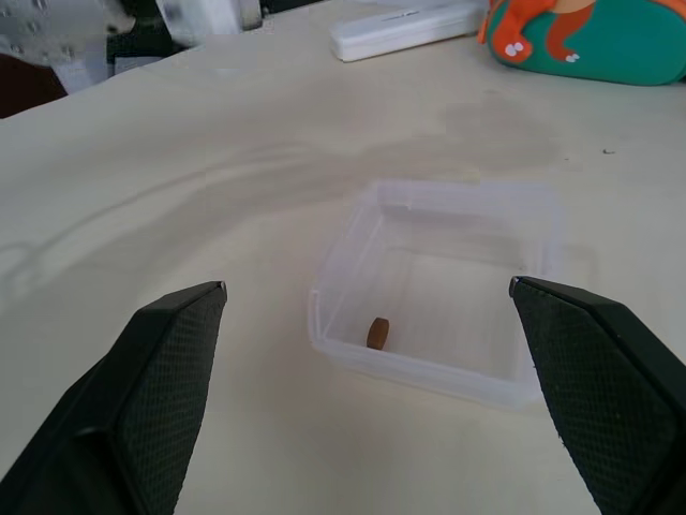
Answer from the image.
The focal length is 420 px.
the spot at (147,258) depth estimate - 30 cm
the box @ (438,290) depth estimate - 23 cm
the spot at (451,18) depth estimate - 52 cm
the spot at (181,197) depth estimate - 35 cm
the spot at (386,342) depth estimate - 21 cm
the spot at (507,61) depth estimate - 42 cm
